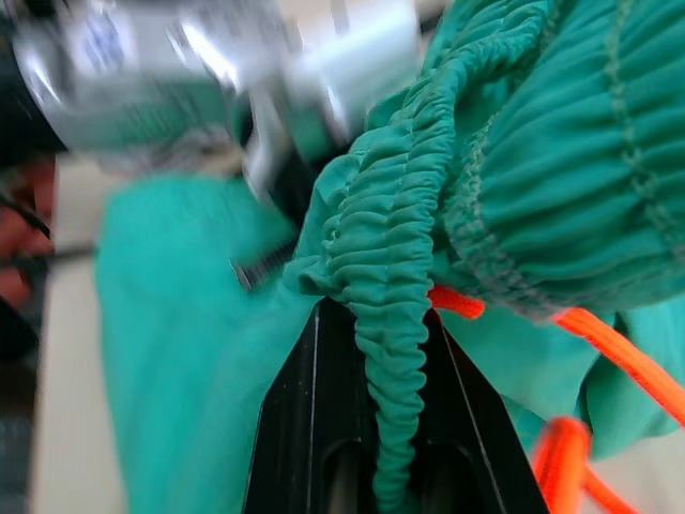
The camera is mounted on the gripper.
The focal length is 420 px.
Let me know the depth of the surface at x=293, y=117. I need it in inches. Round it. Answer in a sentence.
The surface at x=293, y=117 appears at a camera distance of 6 in.
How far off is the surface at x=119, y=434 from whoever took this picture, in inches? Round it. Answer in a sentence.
Relative to the camera, the surface at x=119, y=434 sits at a depth of 7 in.
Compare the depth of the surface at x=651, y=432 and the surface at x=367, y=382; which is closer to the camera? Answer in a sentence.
Out of the surface at x=651, y=432 and the surface at x=367, y=382, closest to the camera is the surface at x=367, y=382.
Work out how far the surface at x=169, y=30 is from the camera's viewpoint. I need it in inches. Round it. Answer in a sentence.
Measured from the camera, the surface at x=169, y=30 is 7 in away.
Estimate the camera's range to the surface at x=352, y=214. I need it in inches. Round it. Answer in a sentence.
Looking through the camera, the surface at x=352, y=214 is about 3 in away.
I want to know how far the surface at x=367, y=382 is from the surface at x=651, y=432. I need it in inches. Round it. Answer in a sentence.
As the crow flies, the surface at x=367, y=382 to the surface at x=651, y=432 is 5 in.
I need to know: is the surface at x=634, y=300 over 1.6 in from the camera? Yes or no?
yes
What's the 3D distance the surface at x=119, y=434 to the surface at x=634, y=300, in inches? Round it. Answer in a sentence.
A straight line from the surface at x=119, y=434 to the surface at x=634, y=300 would be 7 in long.
